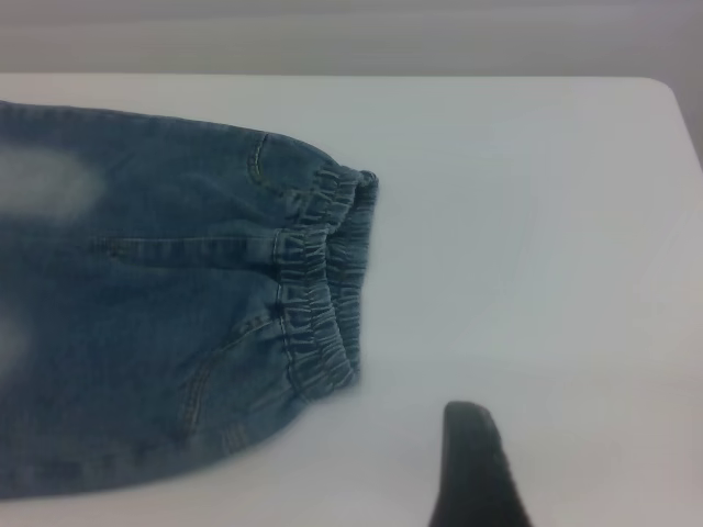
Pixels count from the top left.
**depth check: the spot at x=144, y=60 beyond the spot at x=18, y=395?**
yes

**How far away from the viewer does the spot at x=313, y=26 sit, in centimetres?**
76

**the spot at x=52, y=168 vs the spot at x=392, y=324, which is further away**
spot at x=52, y=168

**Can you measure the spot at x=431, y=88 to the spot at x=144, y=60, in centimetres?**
35

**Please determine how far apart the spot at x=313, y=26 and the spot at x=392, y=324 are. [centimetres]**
41

